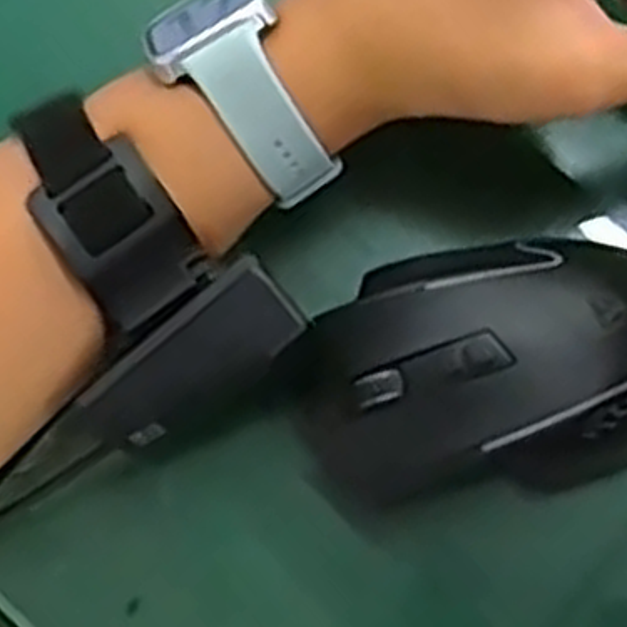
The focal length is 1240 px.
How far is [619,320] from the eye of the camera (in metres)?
0.36

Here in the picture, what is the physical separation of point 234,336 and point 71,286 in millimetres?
49

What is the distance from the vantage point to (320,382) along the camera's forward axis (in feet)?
1.24

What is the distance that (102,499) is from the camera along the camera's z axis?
1.348 ft

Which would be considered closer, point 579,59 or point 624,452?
point 579,59

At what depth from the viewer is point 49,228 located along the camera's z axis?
1.168 ft

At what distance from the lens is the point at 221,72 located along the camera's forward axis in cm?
35.7

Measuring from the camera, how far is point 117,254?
358 millimetres

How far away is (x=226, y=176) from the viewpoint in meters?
0.37

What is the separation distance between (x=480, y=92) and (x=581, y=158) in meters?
0.10

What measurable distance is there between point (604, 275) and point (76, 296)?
155 mm

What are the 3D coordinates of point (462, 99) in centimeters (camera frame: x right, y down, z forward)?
(4.4, -6.3, 36.2)

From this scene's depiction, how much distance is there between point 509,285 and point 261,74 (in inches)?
3.74

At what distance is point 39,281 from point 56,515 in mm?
89

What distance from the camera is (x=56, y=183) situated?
36.0cm

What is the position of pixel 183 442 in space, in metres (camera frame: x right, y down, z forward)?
(-0.042, 0.041, 0.406)

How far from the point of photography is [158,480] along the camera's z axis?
1.352 feet

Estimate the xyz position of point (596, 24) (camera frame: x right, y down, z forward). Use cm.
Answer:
(7.9, -8.0, 33.9)

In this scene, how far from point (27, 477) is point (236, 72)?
0.15 m
